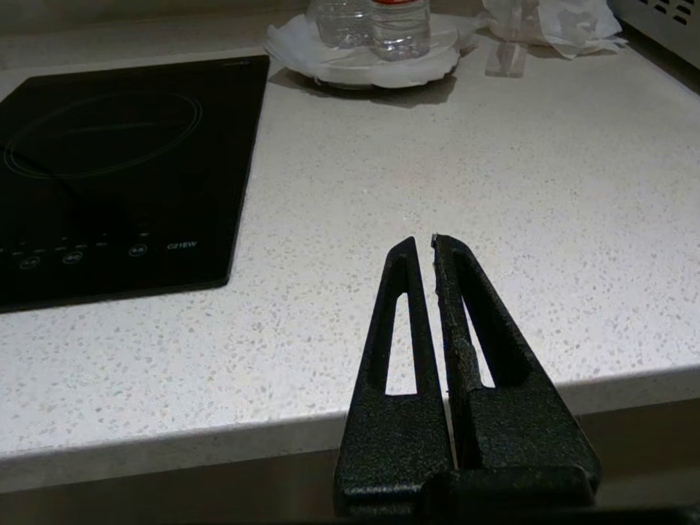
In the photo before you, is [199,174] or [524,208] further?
[199,174]

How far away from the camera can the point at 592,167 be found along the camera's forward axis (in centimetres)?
39.0

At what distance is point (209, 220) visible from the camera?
0.377 meters

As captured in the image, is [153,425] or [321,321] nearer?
[153,425]

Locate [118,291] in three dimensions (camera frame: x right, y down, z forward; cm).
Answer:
(-15.3, 1.9, 32.9)

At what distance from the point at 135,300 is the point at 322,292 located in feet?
0.411

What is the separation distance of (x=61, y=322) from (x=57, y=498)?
0.107m

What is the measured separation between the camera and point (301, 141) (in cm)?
46.6

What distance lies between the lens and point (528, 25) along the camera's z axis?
1.866 feet

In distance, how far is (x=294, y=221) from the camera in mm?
374

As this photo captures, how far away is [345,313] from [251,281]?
0.074 meters

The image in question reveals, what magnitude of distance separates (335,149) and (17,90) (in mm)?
437

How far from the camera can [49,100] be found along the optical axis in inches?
23.09

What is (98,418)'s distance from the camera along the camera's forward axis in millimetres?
265

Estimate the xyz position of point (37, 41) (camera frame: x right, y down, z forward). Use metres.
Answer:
(-0.419, -0.299, 0.679)

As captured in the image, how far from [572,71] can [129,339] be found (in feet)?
1.744

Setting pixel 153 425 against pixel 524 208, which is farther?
pixel 524 208

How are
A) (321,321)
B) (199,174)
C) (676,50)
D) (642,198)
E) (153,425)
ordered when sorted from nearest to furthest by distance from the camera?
(153,425)
(321,321)
(642,198)
(199,174)
(676,50)

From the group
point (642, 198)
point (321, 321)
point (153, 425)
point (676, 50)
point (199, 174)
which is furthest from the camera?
point (676, 50)

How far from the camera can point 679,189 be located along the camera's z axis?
1.172 feet

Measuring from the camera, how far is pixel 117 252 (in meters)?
0.359

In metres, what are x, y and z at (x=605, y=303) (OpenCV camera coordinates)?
(0.160, 0.026, 0.283)

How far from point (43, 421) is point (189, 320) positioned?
90mm
